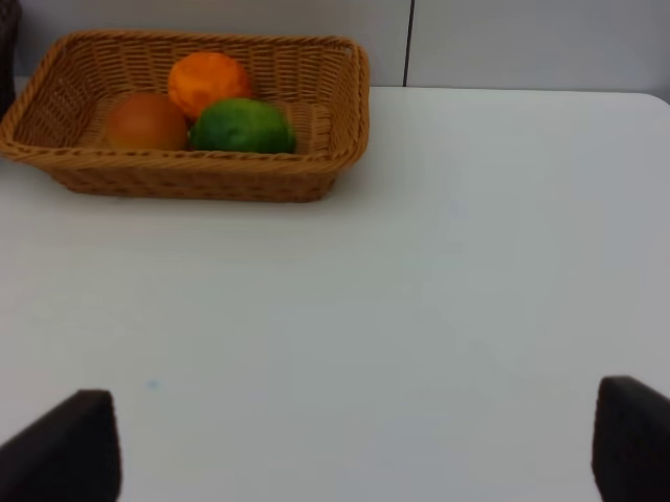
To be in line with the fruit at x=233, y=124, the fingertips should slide 0.073 m left.
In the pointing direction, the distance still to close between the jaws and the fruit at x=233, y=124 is 0.419 m.
